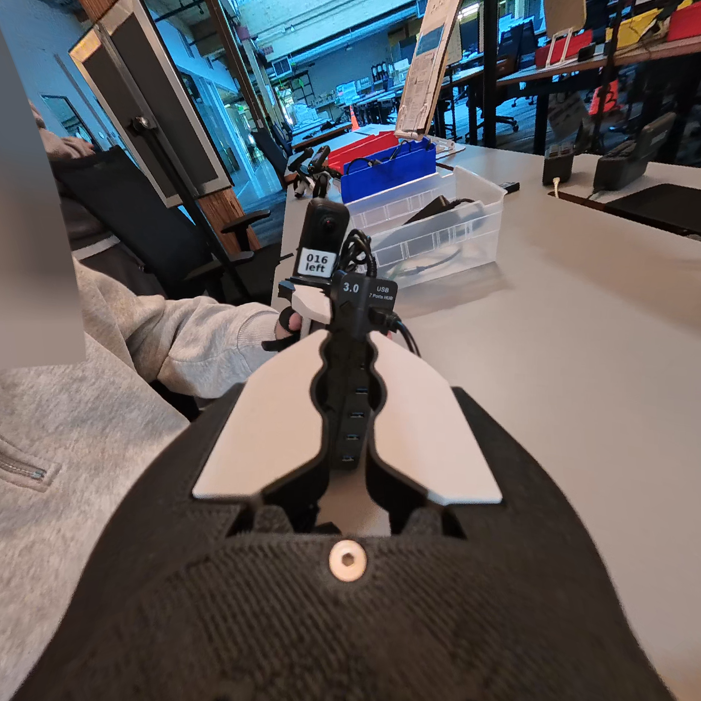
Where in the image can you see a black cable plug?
[381,314]

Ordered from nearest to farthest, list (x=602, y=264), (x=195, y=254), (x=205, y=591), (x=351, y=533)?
1. (x=205, y=591)
2. (x=351, y=533)
3. (x=602, y=264)
4. (x=195, y=254)

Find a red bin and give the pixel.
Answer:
(360, 150)

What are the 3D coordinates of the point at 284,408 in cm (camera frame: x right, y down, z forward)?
(-1.9, 1.7, 8.7)

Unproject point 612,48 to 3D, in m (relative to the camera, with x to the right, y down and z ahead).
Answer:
(1.357, -1.569, 1.587)

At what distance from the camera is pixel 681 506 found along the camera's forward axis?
19.5 centimetres

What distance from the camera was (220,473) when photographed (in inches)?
2.68

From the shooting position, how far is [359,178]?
0.886m

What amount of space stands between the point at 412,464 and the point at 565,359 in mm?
307

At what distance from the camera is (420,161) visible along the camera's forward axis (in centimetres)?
85.4

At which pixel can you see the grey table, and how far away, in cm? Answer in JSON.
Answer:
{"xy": [555, 400], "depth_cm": 27.4}

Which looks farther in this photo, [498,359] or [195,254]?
[195,254]

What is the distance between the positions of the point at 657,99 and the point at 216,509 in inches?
111.69

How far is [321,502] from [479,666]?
0.251 metres

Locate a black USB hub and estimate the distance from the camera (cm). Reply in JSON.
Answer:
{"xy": [350, 385], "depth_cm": 21.2}

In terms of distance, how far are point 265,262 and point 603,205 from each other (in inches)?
43.52

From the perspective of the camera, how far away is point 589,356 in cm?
29.9

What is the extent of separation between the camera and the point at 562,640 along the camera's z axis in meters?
0.042

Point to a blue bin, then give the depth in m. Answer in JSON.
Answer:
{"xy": [387, 174], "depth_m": 0.879}

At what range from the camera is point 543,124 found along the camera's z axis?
2.632m

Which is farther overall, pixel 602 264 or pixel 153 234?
pixel 153 234

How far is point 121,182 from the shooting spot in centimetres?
100.4
